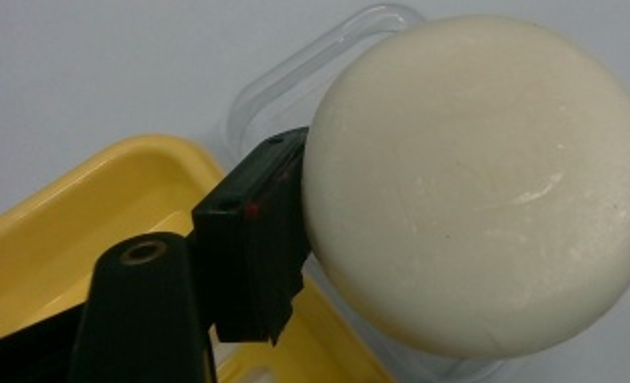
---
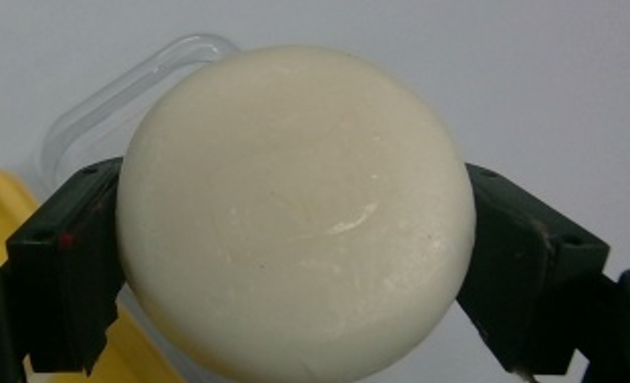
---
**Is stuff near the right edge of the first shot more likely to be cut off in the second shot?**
no

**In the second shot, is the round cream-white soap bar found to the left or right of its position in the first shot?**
left

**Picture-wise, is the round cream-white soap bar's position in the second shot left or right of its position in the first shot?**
left

